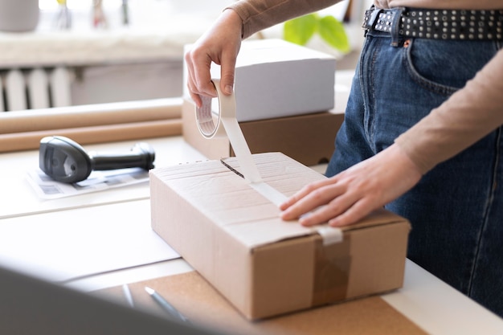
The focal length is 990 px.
**Question:** The cardboard box seen at <271, 242> width? No need to be exact.
**Answer:** 0.2 metres or so.

**Question:** Need the cardboard box seen at <271, 242>'s length. No need to be exact.
**Answer:** It measures roughly 0.3 metres.

**Question:** How long is the barcode scanner seen at <83, 162> at its longest point? No need to be exact.
**Answer:** Around 0.2 metres long.

**Question:** Which one is closer to the lens, the cardboard box seen at <271, 242> or the white box seen at <280, 80>, in this image?
**Answer:** Closer: the cardboard box

**Question:** Planning a pinch grasp: is the white pen seen at <165, 304> narrower than the 0.02 metres finger gap? Reply YES or NO.
**Answer:** YES

**Question:** Tell me the distance from the camera to the white pen seen at <165, 304>. No need to be exact.
**Answer:** Roughly 1.1 metres.

